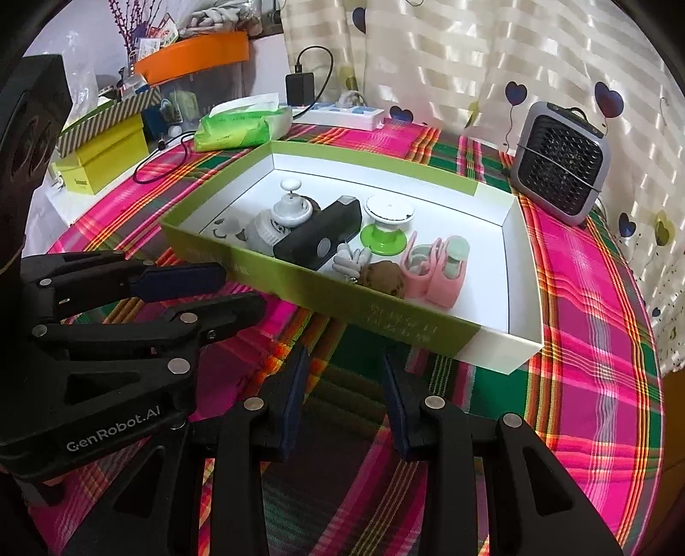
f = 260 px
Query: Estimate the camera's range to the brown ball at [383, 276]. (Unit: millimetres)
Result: It's 132 millimetres away.
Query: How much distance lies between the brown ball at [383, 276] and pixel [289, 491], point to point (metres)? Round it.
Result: roughly 0.11 metres
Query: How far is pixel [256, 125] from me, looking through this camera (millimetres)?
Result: 289 millimetres from the camera.
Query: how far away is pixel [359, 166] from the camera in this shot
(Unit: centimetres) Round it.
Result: 22 centimetres, roughly.
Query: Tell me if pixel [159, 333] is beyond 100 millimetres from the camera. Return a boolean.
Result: False
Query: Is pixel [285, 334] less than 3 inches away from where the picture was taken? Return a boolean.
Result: False
